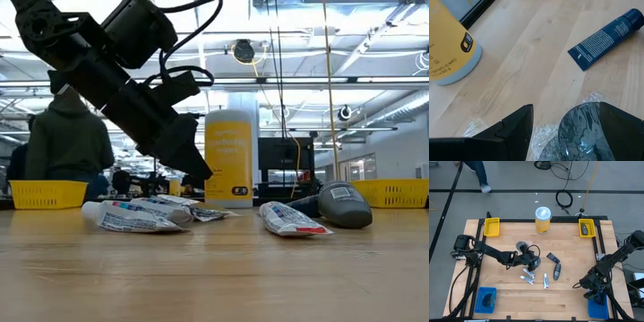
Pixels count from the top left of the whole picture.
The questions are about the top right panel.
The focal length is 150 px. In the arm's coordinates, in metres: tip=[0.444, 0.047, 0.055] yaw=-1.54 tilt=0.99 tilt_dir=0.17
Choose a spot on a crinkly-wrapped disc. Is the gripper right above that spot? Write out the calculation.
Crinkly-wrapped disc: at (584, 129)
Where the gripper would land: (571, 125)
Gap right in the picture ≈ 0.012 m
Gap up in the picture ≈ -0.004 m
Picture right, in the arm's axes = (cos(yaw), sin(yaw)) = (cos(-1.54), sin(-1.54)) = (0.031, -1.000)
Picture up, in the arm's axes = (-sin(yaw), cos(yaw)) = (1.000, 0.031)
Move = gap right × picture right + gap up × picture up = 0.012 × (0.031, -1.000) + (-0.004) × (1.000, 0.031) = (-0.004, -0.012) m
New position = tip + move = (0.444, 0.047) + (-0.004, -0.012) = (0.440, 0.035) m
Length of the move = √((-0.004)² + (-0.012)²) = 0.013 m
Lined up (within 0.02 m)? 0.013 < 0.02, so yes
